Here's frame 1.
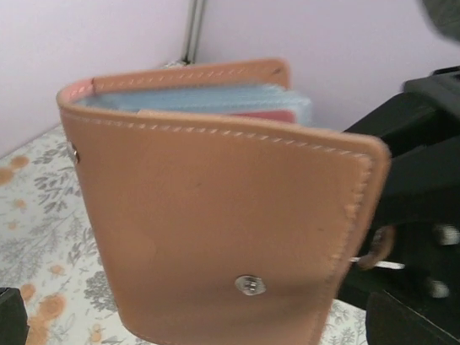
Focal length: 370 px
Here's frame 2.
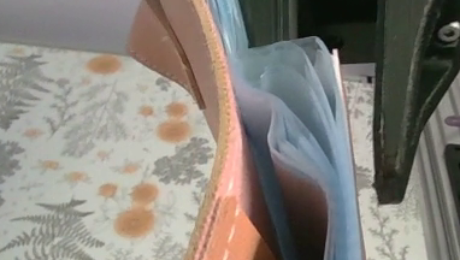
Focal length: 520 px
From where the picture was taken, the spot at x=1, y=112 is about 70.9cm away.
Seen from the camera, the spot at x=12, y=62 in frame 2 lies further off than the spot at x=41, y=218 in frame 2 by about 20.1cm.
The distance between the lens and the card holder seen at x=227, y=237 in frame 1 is 10.5cm.
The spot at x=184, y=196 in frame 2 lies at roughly 60.7cm from the camera.
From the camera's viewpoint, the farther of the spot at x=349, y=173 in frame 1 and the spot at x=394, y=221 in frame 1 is the spot at x=394, y=221 in frame 1.
